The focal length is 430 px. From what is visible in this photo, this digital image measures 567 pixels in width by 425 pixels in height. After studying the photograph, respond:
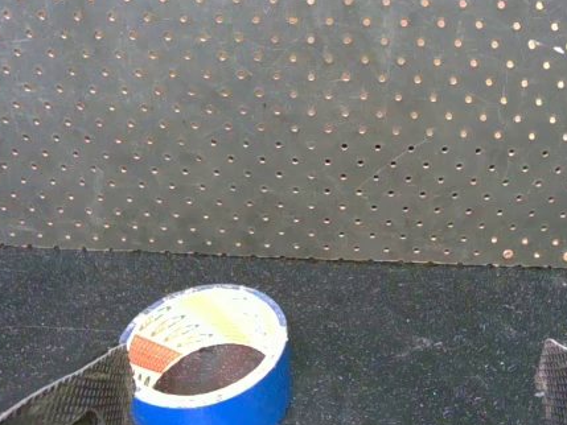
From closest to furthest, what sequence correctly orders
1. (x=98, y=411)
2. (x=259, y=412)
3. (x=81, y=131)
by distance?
(x=98, y=411), (x=259, y=412), (x=81, y=131)

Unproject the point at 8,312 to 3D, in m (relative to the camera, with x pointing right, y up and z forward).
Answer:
(-0.204, -0.075, 0.350)

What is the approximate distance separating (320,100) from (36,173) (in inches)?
9.80

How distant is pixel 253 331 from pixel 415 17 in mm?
239

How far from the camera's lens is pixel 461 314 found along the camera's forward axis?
1.020 ft

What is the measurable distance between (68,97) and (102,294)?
156 mm

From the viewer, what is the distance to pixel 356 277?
1.167 ft

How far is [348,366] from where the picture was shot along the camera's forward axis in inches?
11.02

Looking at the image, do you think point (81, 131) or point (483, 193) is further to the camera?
point (81, 131)

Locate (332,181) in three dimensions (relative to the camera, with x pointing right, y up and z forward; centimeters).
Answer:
(4.0, 2.5, 34.8)

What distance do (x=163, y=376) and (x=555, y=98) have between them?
0.33m

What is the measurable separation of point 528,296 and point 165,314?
26.9 cm

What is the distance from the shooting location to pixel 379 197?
347 mm

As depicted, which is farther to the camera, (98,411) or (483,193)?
(483,193)

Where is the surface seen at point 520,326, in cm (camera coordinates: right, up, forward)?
(17.3, -8.4, 29.6)

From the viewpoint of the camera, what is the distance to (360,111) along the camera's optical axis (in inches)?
12.61

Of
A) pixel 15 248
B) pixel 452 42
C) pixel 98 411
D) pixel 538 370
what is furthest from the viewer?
pixel 15 248

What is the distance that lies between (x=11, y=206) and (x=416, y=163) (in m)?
0.35

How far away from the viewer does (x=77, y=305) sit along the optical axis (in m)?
0.35

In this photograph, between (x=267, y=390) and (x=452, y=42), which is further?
(x=452, y=42)

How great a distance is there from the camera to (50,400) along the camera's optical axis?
0.249 ft

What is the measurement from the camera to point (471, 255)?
356 millimetres

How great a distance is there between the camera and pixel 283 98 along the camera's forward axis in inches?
12.87
